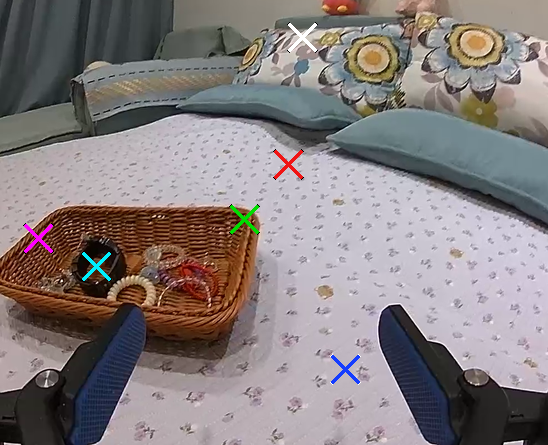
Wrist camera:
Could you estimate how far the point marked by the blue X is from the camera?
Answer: 27.5 centimeters
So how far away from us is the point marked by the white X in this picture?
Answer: 110.7 centimeters
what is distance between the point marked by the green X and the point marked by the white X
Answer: 97.6 centimeters
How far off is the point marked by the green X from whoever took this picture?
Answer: 40.3 centimeters
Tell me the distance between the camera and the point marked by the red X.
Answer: 74.9 centimeters
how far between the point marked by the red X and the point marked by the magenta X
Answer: 53.1 centimeters
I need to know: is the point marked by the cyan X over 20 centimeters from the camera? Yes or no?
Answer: Yes
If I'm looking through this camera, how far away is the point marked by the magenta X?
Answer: 36.1 centimeters
